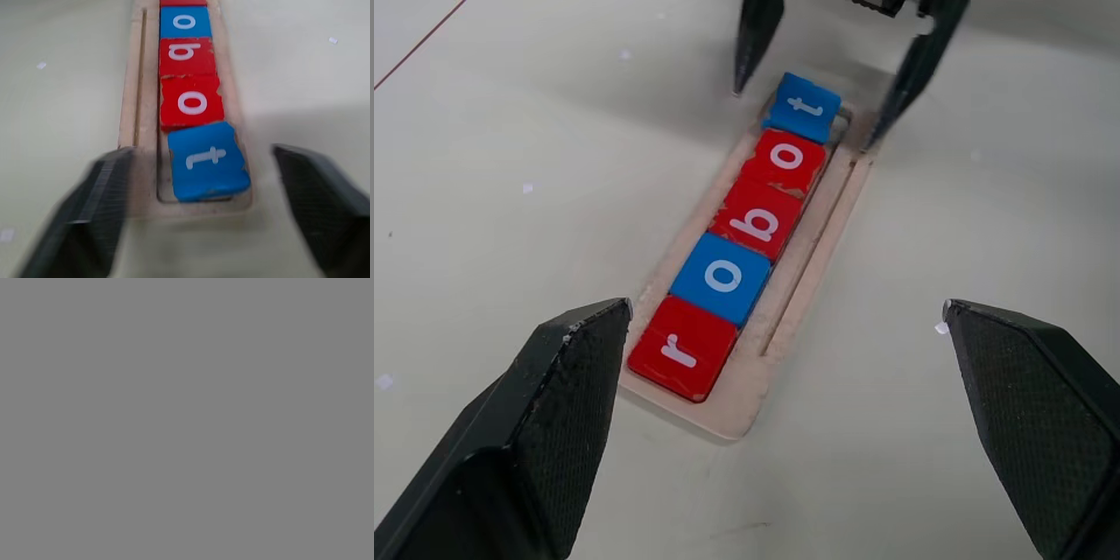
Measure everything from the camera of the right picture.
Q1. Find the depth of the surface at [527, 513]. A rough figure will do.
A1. approximately 6 cm

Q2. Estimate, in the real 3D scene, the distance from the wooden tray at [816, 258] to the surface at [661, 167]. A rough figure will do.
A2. approximately 8 cm

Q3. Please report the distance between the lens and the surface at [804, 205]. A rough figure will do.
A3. approximately 20 cm

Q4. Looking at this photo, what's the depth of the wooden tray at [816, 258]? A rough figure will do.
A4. approximately 19 cm

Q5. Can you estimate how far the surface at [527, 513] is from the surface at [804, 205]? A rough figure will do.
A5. approximately 16 cm

